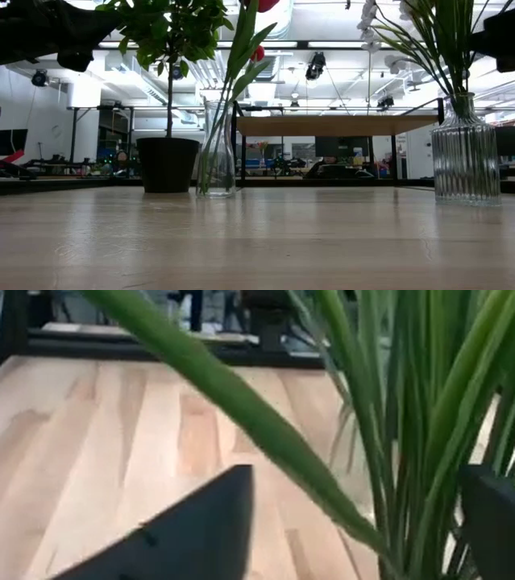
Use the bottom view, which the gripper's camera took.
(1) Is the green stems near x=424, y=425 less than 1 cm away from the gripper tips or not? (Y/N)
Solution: N
